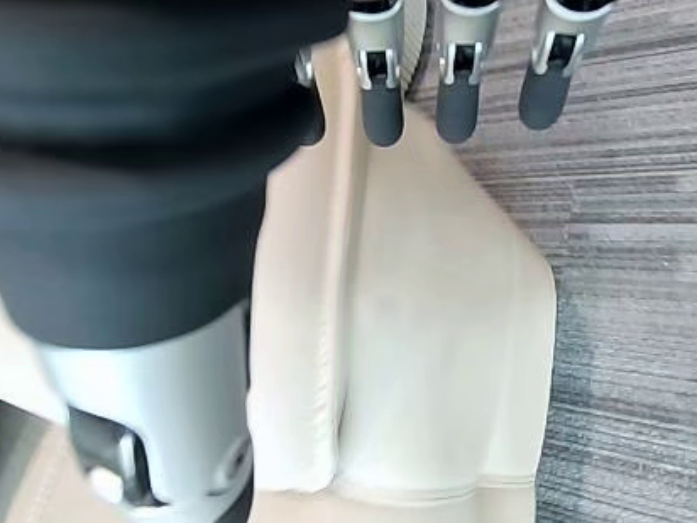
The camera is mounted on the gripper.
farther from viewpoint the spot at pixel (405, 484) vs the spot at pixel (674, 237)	spot at pixel (674, 237)
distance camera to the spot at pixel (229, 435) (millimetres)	77
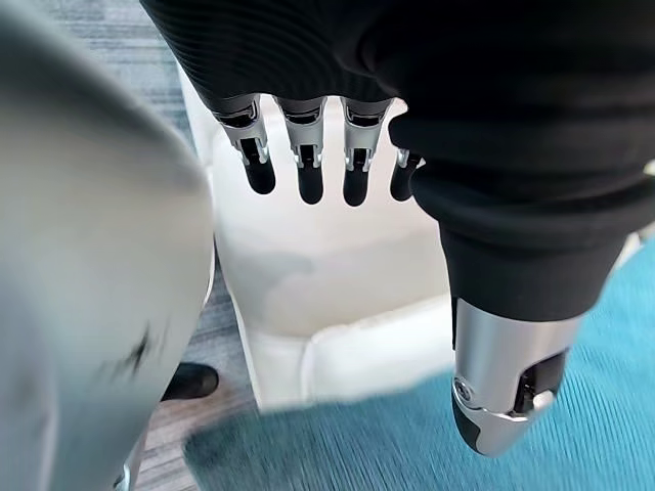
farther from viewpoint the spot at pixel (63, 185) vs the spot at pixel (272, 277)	spot at pixel (272, 277)
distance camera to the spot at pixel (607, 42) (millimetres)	40
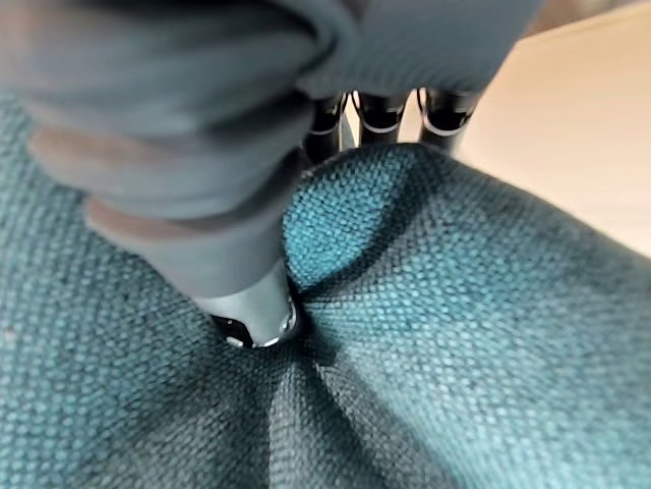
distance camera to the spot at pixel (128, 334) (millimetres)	72
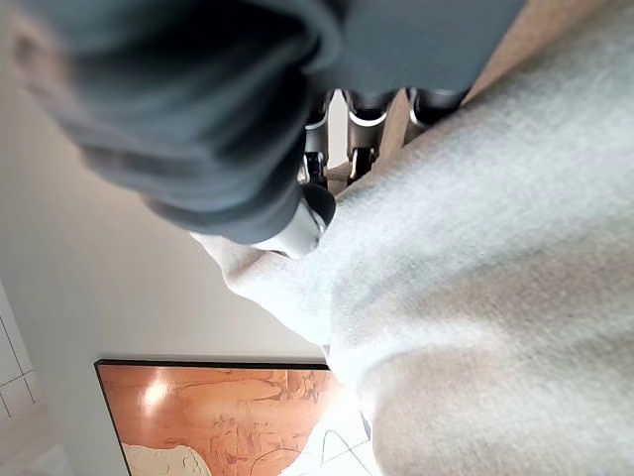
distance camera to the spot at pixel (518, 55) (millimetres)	99
